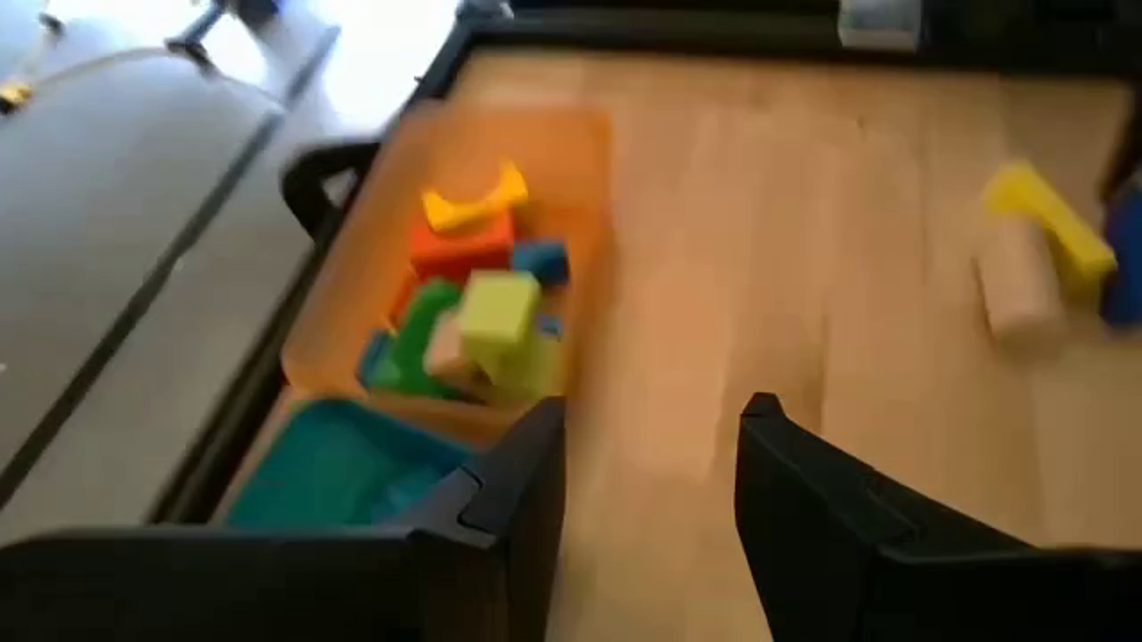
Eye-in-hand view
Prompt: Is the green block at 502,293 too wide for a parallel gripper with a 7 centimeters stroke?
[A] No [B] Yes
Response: [A] No

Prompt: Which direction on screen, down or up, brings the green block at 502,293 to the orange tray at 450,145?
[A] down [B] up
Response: [B] up

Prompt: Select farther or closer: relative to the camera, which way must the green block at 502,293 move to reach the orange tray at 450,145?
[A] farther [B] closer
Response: [A] farther

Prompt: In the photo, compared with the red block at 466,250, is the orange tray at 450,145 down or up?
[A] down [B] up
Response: [B] up

